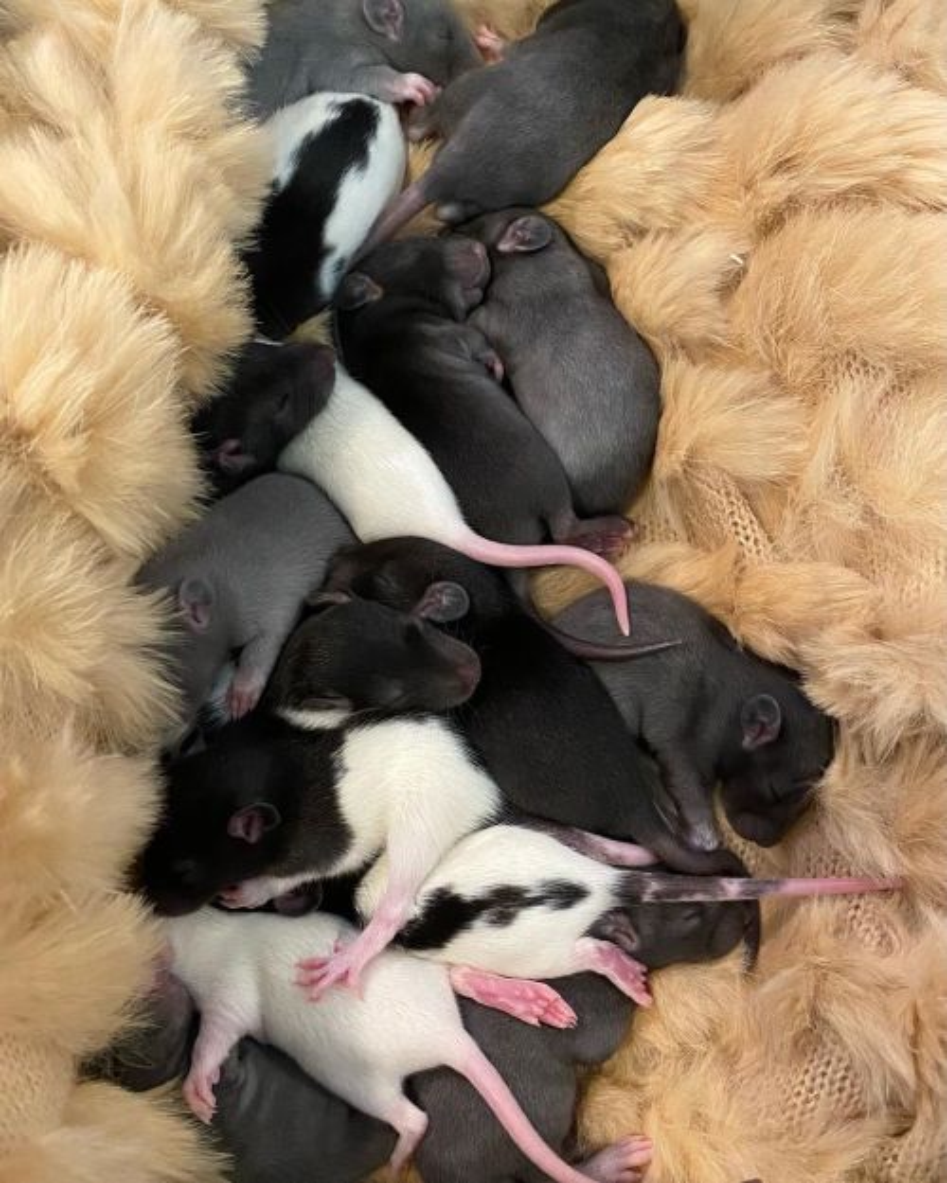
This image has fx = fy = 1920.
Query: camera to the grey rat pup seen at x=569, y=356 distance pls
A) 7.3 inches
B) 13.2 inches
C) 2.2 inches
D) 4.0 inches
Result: B
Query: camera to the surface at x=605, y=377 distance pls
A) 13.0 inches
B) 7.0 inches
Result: A
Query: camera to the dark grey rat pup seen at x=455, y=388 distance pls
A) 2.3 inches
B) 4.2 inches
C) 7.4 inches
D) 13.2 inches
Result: D
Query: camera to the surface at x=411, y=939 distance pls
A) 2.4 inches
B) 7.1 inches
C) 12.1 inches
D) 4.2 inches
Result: C
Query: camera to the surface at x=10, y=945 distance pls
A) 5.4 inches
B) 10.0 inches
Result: B
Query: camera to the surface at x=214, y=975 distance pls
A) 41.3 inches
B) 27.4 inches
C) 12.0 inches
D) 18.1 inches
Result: C
